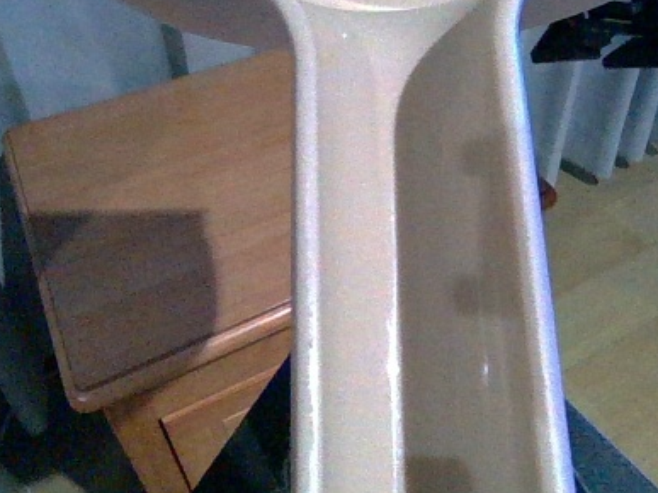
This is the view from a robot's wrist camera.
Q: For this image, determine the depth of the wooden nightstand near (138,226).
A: approx. 64.4cm
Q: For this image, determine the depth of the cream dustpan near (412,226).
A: approx. 9.6cm
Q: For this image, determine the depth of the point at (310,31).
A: approx. 8.2cm
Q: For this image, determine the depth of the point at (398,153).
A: approx. 10.2cm
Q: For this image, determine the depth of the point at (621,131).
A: approx. 131.3cm
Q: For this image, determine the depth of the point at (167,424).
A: approx. 60.9cm
